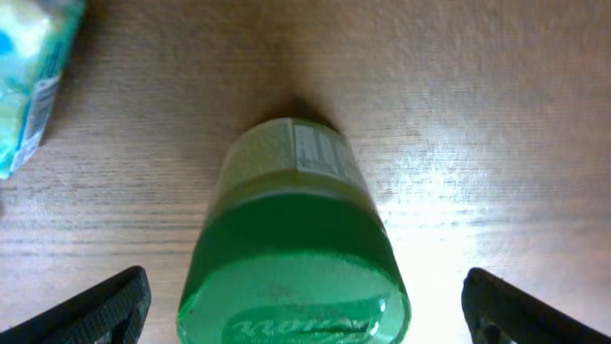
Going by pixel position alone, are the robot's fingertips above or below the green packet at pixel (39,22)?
below
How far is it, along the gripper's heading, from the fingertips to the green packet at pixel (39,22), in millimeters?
34 millimeters
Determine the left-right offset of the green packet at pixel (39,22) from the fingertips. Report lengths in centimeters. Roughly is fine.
left 8 centimeters
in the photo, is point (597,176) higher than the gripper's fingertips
yes
